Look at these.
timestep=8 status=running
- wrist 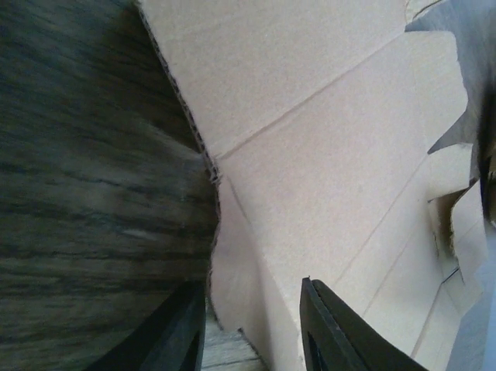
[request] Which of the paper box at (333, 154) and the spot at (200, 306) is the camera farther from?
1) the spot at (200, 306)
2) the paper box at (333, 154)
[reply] 2) the paper box at (333, 154)
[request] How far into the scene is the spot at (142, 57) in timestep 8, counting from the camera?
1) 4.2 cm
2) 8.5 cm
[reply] 2) 8.5 cm
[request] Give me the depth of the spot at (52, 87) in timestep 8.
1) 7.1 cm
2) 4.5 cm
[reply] 1) 7.1 cm
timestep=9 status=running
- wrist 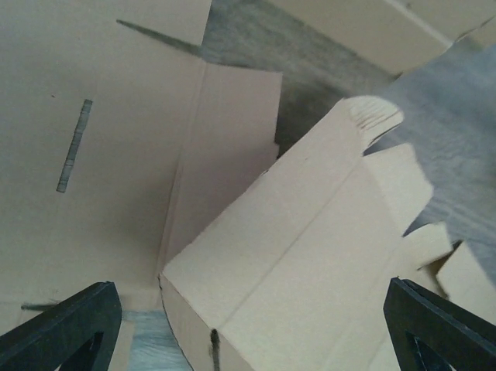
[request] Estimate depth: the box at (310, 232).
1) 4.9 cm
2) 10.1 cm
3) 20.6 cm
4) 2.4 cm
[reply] 3) 20.6 cm
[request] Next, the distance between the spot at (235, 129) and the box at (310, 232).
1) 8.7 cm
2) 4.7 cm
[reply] 1) 8.7 cm
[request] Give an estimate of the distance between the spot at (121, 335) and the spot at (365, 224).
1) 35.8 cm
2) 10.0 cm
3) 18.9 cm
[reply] 3) 18.9 cm
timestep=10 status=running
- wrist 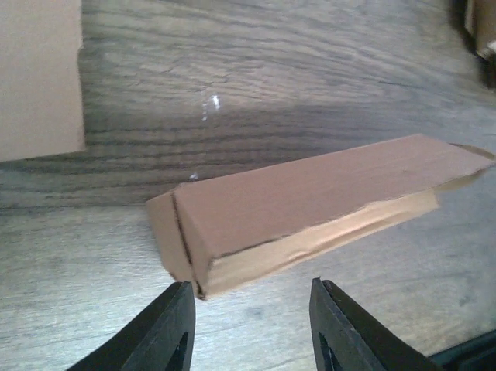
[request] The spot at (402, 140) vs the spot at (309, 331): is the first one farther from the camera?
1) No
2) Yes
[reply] 1) No
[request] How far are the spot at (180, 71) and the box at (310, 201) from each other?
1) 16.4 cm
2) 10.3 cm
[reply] 1) 16.4 cm
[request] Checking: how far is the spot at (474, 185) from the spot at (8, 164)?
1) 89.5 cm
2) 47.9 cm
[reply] 2) 47.9 cm
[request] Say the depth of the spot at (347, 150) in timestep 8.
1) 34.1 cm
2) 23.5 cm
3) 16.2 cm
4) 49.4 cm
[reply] 3) 16.2 cm
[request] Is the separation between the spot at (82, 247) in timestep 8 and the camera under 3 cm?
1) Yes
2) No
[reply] 2) No
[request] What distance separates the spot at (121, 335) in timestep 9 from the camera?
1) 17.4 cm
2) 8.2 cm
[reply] 1) 17.4 cm
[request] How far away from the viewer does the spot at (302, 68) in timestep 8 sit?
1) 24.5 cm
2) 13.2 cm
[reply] 2) 13.2 cm
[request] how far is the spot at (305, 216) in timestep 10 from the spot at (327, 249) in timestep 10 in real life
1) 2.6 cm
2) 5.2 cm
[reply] 2) 5.2 cm
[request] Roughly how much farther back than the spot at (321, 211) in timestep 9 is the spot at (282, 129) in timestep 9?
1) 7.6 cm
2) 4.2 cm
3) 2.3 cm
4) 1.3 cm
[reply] 2) 4.2 cm
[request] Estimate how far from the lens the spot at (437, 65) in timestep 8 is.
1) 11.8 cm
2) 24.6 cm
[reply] 2) 24.6 cm
